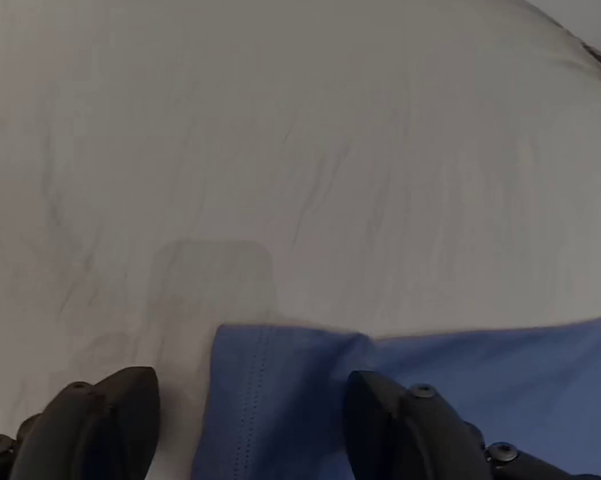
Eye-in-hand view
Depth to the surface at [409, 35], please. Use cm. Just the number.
27
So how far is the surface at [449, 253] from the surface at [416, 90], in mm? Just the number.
133
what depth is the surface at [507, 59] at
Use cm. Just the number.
32
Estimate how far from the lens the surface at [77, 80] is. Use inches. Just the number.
6
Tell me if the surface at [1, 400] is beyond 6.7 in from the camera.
No
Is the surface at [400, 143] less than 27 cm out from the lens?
Yes
